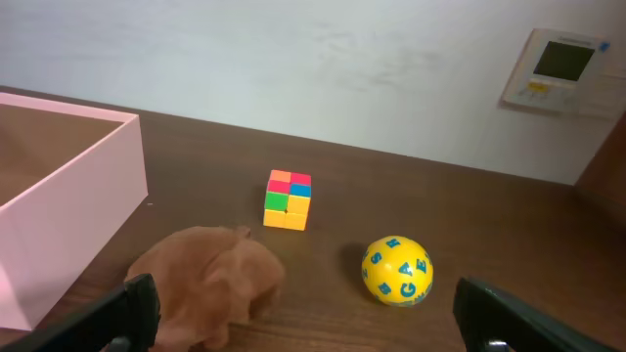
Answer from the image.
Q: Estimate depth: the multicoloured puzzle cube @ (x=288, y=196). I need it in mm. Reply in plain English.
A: The multicoloured puzzle cube @ (x=288, y=196) lies at roughly 353 mm from the camera.
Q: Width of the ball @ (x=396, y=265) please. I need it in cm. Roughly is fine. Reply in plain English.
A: In reality, the ball @ (x=396, y=265) is 6 cm wide.
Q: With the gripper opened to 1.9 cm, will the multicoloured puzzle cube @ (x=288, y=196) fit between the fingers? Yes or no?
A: No.
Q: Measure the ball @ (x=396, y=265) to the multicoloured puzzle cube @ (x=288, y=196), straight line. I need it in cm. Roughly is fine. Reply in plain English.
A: The ball @ (x=396, y=265) and the multicoloured puzzle cube @ (x=288, y=196) sit about 14 cm from each other.
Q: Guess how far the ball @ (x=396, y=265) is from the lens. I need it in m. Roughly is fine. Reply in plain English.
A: The distance from the camera to the ball @ (x=396, y=265) is 0.27 m.
